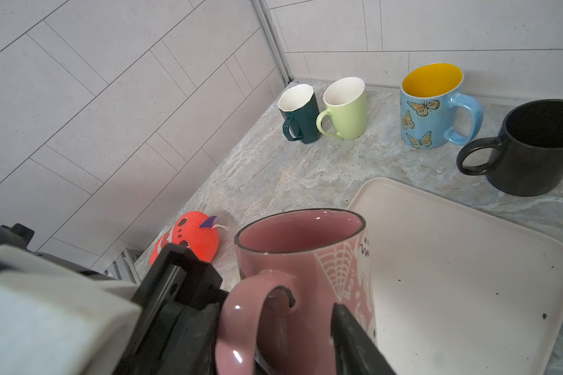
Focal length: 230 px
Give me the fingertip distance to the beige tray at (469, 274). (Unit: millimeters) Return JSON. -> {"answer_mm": 343}
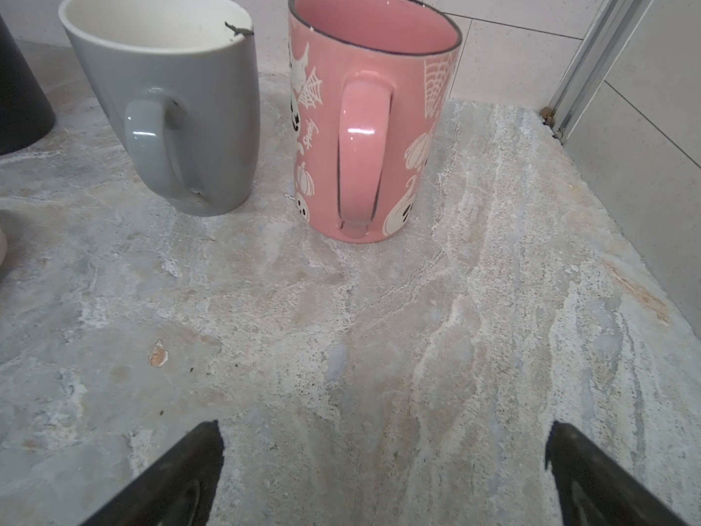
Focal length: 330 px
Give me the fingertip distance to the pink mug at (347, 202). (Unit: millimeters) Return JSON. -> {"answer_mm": 91}
